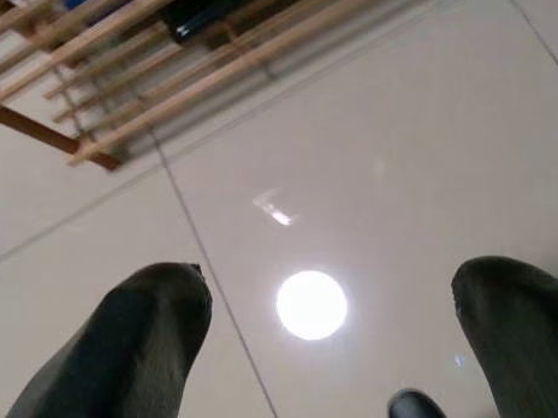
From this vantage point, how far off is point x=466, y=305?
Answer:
96 millimetres.
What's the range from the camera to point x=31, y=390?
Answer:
63 millimetres.
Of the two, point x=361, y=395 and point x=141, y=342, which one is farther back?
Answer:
Point x=361, y=395.
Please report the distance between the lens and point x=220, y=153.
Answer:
805 millimetres.
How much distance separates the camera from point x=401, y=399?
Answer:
587 millimetres.
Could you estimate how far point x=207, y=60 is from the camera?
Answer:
779 millimetres.
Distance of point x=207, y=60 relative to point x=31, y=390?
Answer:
765 millimetres.
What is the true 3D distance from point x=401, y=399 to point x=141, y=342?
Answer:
588 millimetres.
